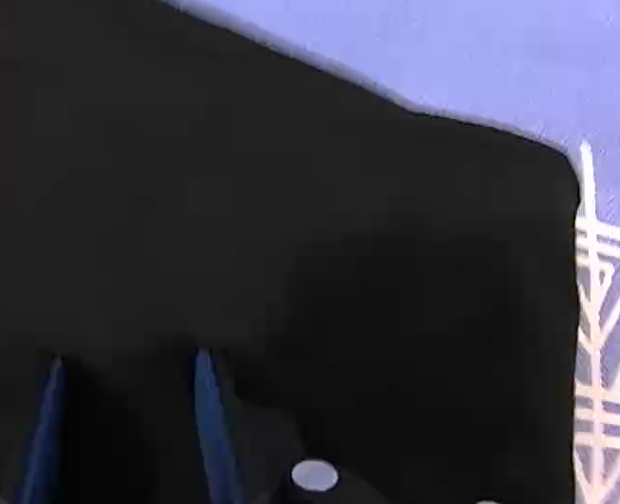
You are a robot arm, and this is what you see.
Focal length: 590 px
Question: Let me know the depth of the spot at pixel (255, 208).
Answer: around 143 millimetres

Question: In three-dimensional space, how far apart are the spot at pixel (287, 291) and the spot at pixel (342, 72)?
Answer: around 74 millimetres

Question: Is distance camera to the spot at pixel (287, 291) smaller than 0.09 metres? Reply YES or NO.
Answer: NO

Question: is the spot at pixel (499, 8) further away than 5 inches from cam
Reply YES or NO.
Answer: YES

